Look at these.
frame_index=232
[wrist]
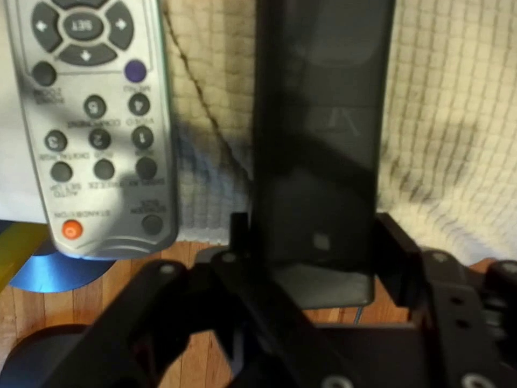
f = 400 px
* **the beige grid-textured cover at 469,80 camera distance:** 17.4 cm
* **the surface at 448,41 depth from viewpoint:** 16.9 cm
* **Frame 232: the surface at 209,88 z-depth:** 15.3 cm
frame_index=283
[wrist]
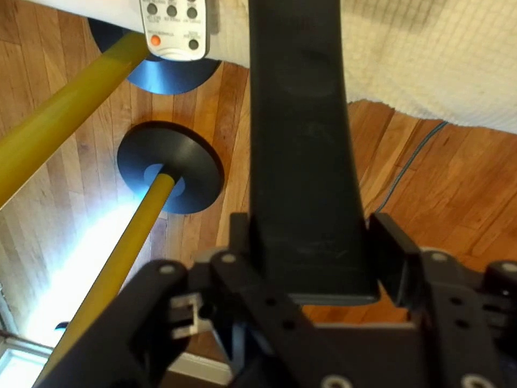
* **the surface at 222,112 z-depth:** 109.6 cm
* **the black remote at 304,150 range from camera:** 17.5 cm
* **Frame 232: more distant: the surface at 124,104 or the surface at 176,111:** the surface at 176,111
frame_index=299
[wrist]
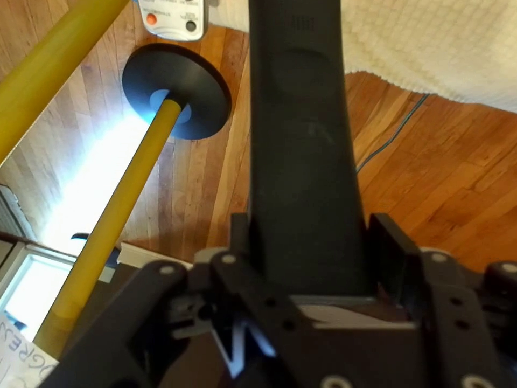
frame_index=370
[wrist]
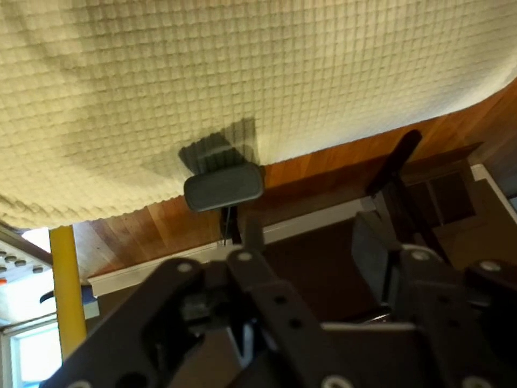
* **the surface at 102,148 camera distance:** 23.3 cm
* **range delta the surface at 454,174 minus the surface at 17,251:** 245.7 cm
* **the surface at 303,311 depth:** 9.3 cm
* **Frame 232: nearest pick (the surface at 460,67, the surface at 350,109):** the surface at 350,109
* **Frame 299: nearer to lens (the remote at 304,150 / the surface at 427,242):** the remote at 304,150
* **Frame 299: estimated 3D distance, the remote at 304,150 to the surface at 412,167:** 123.5 cm
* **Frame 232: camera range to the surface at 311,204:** 15.4 cm
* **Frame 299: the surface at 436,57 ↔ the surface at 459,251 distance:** 154.4 cm
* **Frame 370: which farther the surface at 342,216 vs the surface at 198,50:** the surface at 342,216
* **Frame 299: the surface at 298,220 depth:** 15.8 cm
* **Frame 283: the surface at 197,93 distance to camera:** 106.3 cm
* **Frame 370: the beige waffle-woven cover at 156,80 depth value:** 21.0 cm
